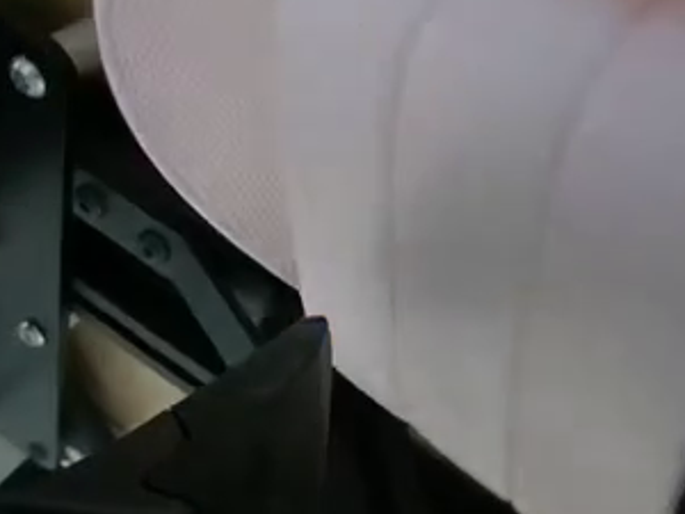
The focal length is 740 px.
Work out how far the surface at (1, 113) is from the camera's viewpoint. In cm, please.

18.3 cm.

Depth to the surface at (179, 316), please. In cm, please.

21.3 cm.

Please report how much more distance separates the camera from the surface at (122, 323) than from the surface at (295, 407). In cm, please.

12.6 cm.

Does the surface at (658, 202) fall at a range of less than 10 cm from the camera?

Yes.

please estimate depth for the surface at (576, 53)
In cm, please.

7.9 cm.

What depth does the camera see the surface at (638, 231) at? In cm, please.

7.9 cm.

